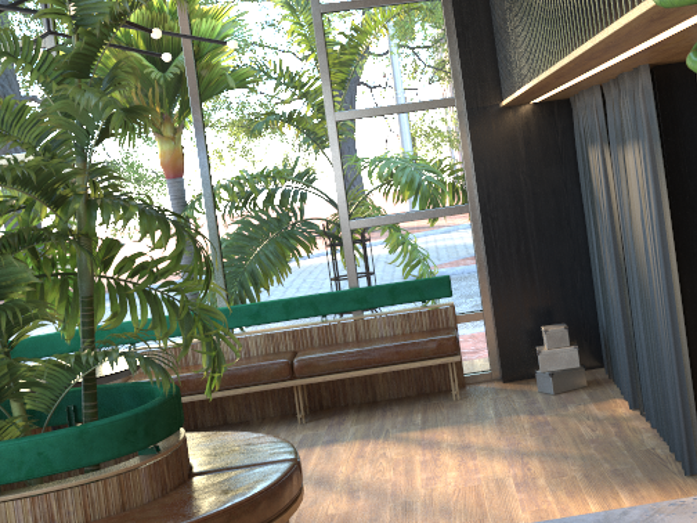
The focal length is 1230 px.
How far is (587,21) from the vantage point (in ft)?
14.1

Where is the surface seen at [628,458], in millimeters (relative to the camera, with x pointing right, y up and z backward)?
(1485, -1049, -6477)

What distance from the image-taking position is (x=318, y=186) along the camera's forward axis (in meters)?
9.31

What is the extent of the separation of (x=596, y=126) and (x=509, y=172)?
5.33 ft

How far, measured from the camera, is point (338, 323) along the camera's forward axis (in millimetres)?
9208

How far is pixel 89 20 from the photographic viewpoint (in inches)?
224

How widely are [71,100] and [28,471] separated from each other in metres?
1.64

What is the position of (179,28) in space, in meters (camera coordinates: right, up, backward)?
(-1.25, 1.73, -9.27)

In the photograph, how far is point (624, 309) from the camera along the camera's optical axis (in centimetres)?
749

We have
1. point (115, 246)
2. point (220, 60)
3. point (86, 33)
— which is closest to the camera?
point (86, 33)

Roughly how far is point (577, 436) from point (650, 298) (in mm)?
1168

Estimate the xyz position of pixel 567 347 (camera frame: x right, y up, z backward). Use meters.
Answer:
(1.51, -0.60, -8.40)

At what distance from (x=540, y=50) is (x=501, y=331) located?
11.3 feet

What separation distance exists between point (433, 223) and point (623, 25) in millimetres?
5863

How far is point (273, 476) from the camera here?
5.41 m

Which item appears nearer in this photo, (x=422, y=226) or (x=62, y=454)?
(x=62, y=454)

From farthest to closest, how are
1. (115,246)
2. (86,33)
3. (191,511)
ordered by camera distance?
(115,246) → (86,33) → (191,511)

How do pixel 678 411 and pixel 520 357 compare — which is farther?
pixel 520 357

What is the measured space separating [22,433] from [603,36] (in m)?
3.29

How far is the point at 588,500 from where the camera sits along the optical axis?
5.88m

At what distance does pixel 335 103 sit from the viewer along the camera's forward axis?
9.25 m

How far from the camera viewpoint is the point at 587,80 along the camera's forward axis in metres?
6.55

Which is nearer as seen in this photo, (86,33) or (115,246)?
(86,33)
